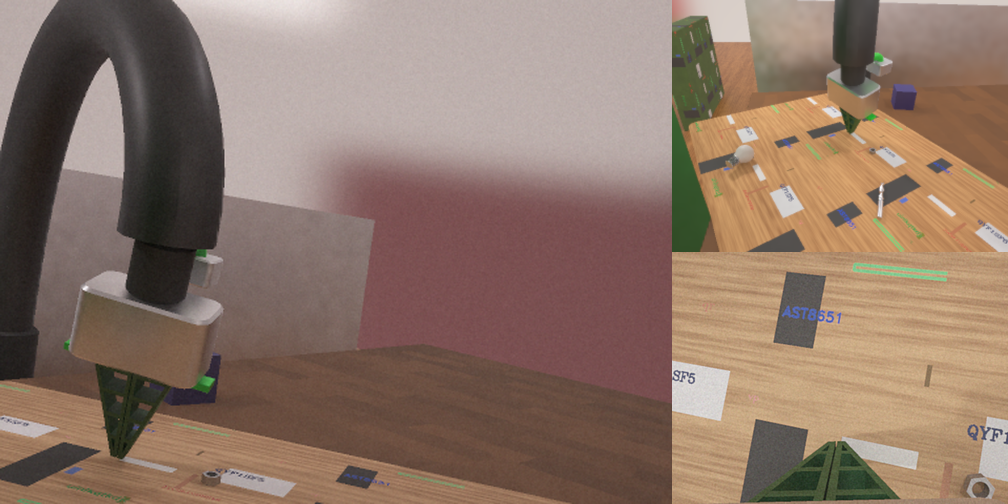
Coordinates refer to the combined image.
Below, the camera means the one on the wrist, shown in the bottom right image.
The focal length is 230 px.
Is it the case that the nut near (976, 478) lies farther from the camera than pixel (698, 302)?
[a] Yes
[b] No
[b]
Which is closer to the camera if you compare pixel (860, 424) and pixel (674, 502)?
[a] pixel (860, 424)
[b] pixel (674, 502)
[a]
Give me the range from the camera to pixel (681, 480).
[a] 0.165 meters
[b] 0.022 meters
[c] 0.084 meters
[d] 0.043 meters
[a]
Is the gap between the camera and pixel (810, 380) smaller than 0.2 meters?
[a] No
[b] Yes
[b]
